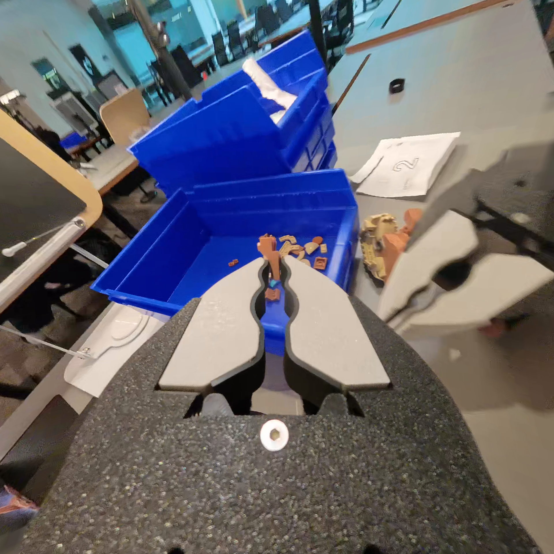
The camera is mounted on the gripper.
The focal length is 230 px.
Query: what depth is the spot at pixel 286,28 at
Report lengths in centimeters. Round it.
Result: 313cm
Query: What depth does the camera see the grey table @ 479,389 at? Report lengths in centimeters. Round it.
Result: 21cm
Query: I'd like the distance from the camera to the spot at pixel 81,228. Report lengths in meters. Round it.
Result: 0.37m
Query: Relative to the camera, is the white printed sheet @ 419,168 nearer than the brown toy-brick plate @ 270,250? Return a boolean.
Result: false
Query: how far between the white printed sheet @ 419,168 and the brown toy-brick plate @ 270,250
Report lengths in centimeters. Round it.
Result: 41cm
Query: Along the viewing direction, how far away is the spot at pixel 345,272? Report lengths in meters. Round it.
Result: 0.27m
